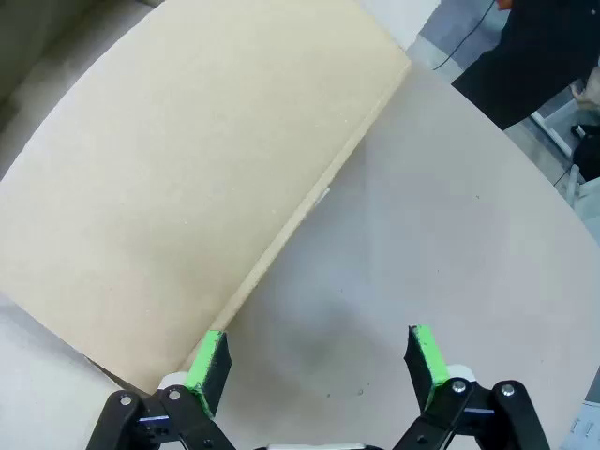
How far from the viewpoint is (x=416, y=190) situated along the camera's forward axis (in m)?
0.29

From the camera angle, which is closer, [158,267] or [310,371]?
[158,267]

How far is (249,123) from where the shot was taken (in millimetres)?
147

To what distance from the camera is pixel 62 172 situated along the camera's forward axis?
0.11 metres

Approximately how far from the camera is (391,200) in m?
0.28

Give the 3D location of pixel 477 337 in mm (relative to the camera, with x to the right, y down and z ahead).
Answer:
(162, 96, 271)

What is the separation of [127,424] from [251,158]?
117 millimetres

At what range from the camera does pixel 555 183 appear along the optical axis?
1.51 metres

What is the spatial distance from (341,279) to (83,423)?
26.0cm

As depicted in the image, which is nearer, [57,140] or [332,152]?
[57,140]

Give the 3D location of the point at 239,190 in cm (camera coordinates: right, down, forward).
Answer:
(-2.7, -1.8, 14.8)

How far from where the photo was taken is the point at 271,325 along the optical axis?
0.25 m

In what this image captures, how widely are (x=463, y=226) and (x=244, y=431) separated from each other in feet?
0.85

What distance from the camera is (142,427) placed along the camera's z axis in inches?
3.29

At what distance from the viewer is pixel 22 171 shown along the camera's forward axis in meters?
0.10

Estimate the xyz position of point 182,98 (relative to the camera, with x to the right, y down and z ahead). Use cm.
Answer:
(-5.1, -5.8, 13.3)

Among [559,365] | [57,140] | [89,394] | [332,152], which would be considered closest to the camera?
[57,140]

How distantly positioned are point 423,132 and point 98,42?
350 millimetres

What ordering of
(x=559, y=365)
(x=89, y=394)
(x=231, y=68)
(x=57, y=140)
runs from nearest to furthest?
1. (x=57, y=140)
2. (x=231, y=68)
3. (x=89, y=394)
4. (x=559, y=365)

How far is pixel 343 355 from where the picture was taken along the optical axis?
25.5 centimetres

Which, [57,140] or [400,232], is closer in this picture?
[57,140]

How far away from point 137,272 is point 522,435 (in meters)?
0.15

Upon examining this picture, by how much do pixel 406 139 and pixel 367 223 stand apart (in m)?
0.09
